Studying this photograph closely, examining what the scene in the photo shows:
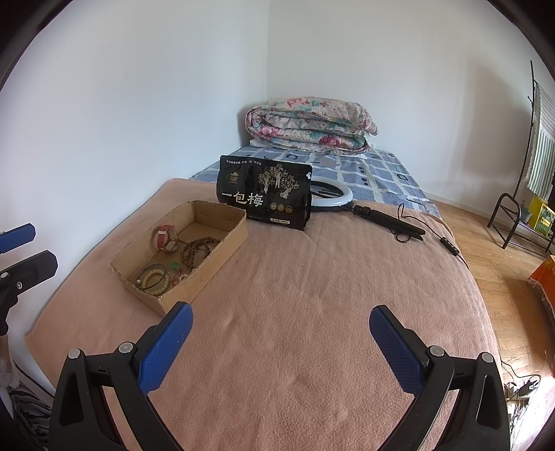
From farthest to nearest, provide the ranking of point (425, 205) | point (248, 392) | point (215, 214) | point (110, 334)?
1. point (425, 205)
2. point (215, 214)
3. point (110, 334)
4. point (248, 392)

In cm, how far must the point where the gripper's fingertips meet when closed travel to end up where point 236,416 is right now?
19.5

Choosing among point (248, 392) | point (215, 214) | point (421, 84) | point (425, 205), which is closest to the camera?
point (248, 392)

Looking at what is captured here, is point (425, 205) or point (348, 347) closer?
point (348, 347)

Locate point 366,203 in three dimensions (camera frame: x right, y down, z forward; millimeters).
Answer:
(270, -115, 610)

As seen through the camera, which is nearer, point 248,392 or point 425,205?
point 248,392

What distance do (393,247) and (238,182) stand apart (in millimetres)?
406

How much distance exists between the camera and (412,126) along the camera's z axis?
4.014 ft

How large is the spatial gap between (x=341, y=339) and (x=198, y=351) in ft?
0.679

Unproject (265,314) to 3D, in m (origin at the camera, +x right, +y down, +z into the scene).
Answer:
(-0.021, 0.113, 0.317)

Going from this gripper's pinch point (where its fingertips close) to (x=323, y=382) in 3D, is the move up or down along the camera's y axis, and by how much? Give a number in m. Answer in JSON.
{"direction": "down", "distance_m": 0.148}

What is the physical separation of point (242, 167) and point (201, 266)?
0.280 metres

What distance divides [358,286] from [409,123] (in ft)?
5.108

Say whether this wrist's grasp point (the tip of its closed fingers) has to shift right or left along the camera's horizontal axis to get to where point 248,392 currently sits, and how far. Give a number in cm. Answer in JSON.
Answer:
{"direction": "left", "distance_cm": 4.0}

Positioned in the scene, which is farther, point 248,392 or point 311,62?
point 311,62

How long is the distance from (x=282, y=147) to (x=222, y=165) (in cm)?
75.8

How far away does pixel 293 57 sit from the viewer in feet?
3.787

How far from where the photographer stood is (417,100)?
1.082m

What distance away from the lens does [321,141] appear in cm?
109.1

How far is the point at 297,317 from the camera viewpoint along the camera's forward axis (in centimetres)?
31.2

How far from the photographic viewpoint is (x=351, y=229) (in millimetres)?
509

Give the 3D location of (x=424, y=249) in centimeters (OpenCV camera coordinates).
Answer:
(36.8, 2.1, 44.8)

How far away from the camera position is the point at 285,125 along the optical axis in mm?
1079

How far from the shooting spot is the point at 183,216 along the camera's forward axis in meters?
0.475

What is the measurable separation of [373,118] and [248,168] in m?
1.355

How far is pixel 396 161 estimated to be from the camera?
3.870 ft

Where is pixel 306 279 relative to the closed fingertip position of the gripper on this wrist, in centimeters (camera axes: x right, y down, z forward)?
(4.8, 3.3, 24.9)
